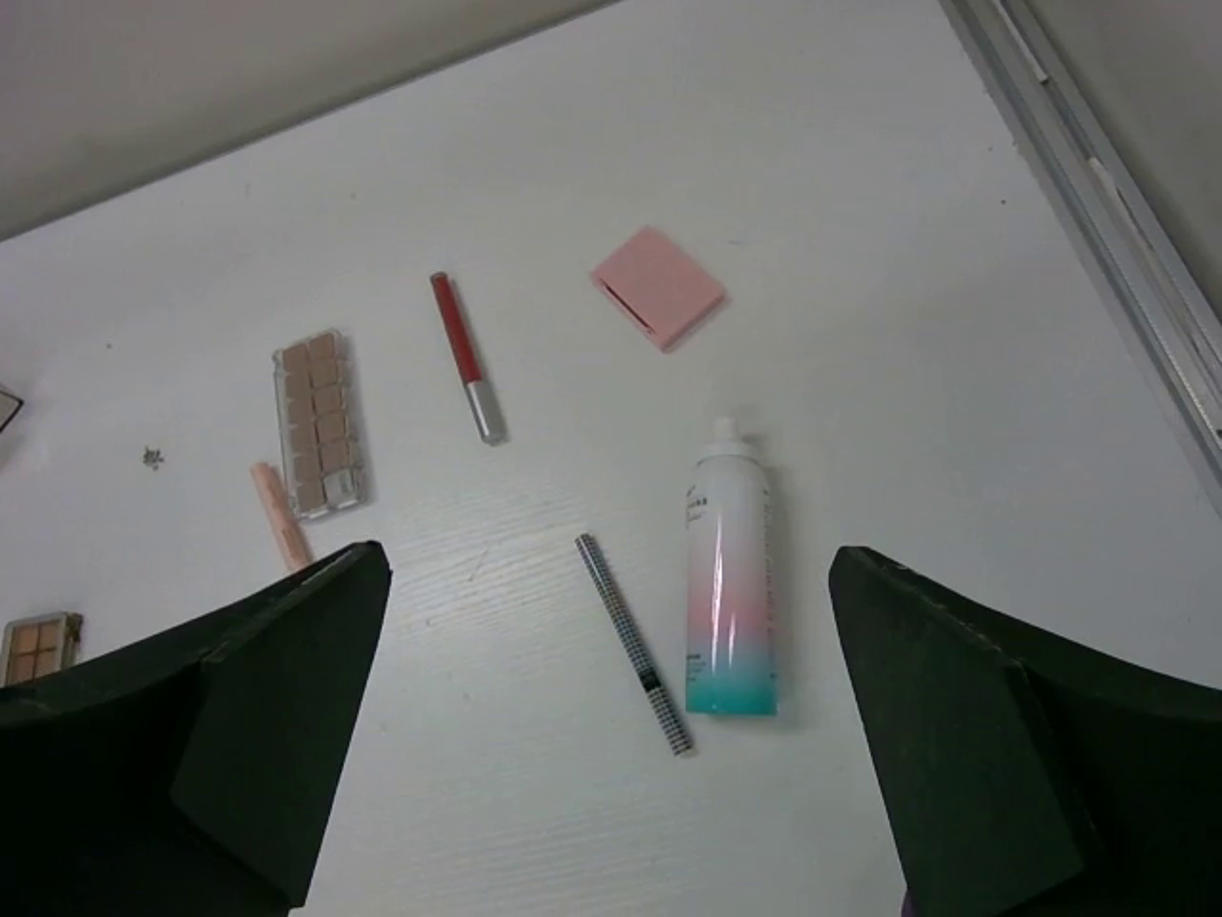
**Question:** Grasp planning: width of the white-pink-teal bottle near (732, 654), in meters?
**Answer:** 0.040

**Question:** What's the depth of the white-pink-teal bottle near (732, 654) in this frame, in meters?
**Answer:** 0.356

